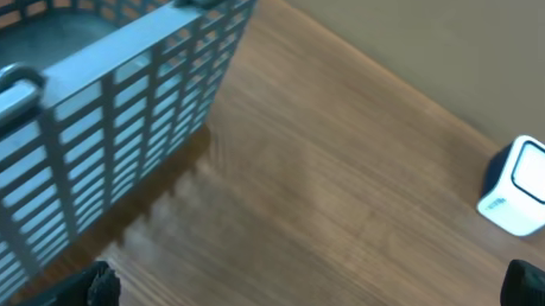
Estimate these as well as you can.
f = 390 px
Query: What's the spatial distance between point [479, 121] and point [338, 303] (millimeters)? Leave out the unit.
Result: 444
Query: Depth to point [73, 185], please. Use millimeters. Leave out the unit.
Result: 266
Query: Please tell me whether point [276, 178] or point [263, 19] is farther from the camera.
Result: point [263, 19]
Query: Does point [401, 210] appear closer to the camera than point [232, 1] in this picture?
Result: Nope.
